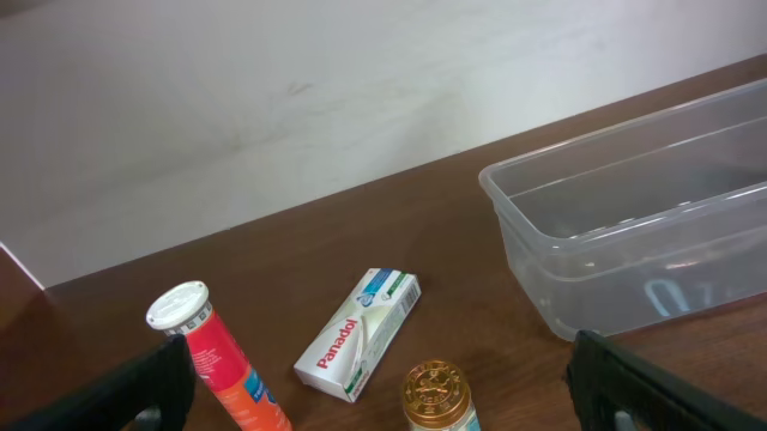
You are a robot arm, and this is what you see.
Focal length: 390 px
Report fingertip-to-white cap @ (176, 305) range.
A: 45 millimetres
B: 151 millimetres
C: 83 millimetres
Answer: B
Compute the depth of the small gold-capped jar @ (438, 402) in camera coordinates.
A: 100 millimetres
B: 207 millimetres
C: 24 millimetres
D: 49 millimetres
Answer: B
How long is a straight line from the fingertips to the white Panadol box @ (337, 364)?
A: 127 millimetres
B: 209 millimetres
C: 77 millimetres
Answer: B
Lateral offset direction of the small gold-capped jar @ (438, 402) relative to the TCP: left or right?
A: right
B: left
Answer: A
What is the projected distance from the fingertips to the container @ (632, 204) along the approach direction?
A: 141 millimetres
B: 254 millimetres
Answer: B
For the container @ (632, 204), what's the left/right correction for the gripper?
A: 228 millimetres to the left
B: 228 millimetres to the right
Answer: B
